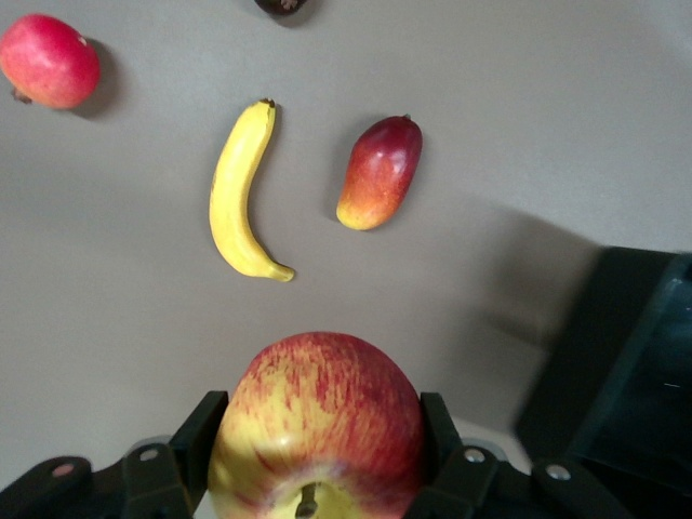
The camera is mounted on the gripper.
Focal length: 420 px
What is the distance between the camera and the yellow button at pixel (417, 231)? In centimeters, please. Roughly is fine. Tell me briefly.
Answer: I can't answer that: there isn't a yellow button in the photo.
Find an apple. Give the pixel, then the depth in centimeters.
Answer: (320, 427), 11 centimetres
